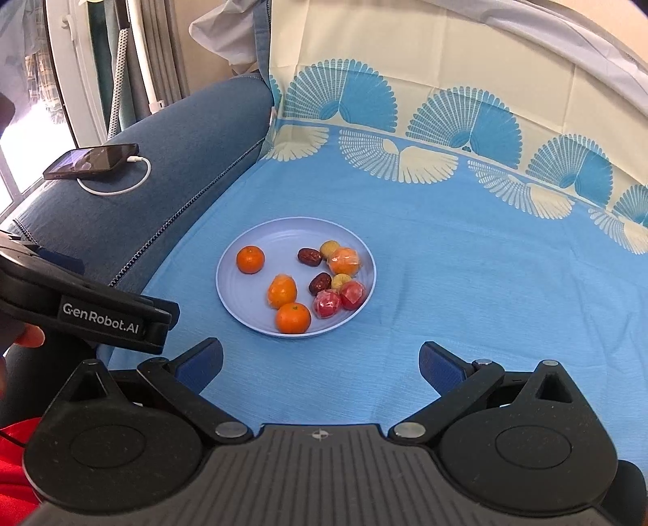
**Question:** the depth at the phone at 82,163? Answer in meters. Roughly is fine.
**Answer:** approximately 0.31 meters

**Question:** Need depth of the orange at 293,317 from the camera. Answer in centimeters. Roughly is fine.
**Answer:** approximately 32 centimeters

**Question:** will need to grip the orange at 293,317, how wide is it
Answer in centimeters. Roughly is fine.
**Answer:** approximately 4 centimeters

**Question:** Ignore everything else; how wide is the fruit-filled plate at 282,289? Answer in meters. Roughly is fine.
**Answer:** approximately 0.20 meters

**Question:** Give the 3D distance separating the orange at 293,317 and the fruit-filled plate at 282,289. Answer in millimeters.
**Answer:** approximately 41 millimeters

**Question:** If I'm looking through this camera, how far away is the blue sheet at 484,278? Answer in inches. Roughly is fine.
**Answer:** approximately 15 inches

